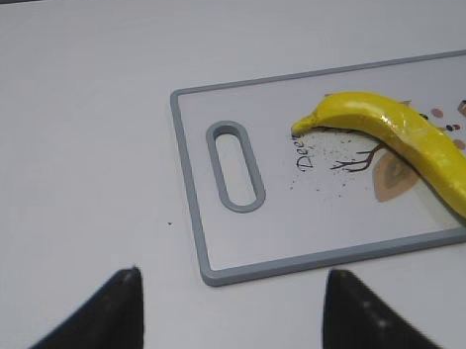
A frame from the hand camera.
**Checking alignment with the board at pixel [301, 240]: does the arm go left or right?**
right

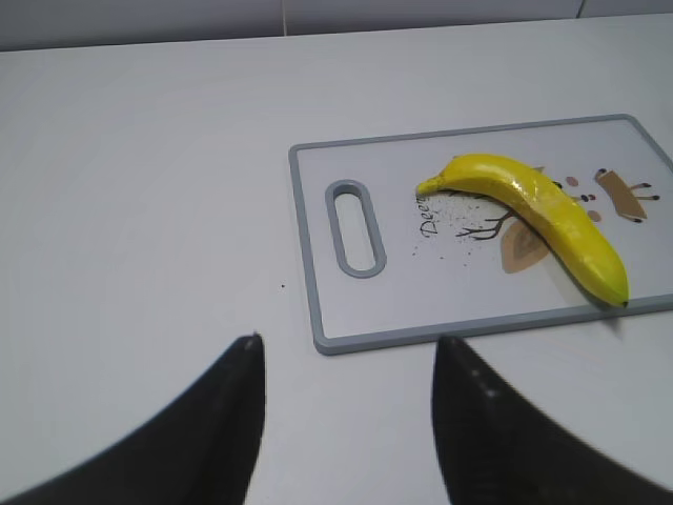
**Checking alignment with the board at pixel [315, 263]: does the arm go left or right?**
left

